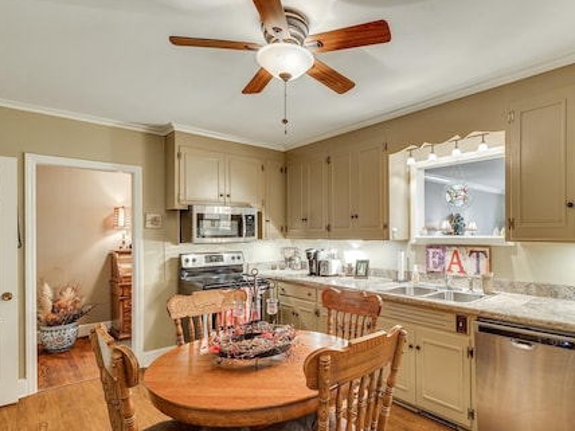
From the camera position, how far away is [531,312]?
2.04 metres

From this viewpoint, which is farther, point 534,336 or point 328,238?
point 328,238

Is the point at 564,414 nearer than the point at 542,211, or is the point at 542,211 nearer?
the point at 564,414

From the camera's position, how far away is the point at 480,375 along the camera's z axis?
2.19 meters

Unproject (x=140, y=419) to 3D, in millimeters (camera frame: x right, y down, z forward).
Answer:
(-1082, 1544, 2866)

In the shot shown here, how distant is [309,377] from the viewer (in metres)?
1.20

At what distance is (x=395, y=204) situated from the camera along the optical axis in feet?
11.4

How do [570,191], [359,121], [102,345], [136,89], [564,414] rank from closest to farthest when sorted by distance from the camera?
[102,345] → [564,414] → [570,191] → [136,89] → [359,121]

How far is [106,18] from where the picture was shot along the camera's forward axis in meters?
2.15

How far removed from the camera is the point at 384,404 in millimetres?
1402

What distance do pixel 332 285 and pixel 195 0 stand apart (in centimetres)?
245

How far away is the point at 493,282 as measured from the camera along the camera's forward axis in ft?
9.06

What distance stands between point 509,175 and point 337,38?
165 centimetres

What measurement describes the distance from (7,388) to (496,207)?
4.34 meters

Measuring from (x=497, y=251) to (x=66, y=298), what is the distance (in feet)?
16.1

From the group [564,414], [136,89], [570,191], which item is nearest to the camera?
[564,414]

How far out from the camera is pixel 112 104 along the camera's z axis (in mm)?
3493

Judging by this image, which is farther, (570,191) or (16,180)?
(16,180)

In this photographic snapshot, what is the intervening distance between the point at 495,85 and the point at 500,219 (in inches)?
41.6

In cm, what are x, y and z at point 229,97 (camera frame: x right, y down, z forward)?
(-45, -97, 318)

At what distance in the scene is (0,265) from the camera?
11.1 ft

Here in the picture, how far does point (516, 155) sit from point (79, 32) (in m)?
2.83

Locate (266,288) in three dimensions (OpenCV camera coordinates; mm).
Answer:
(-206, 818, 4121)
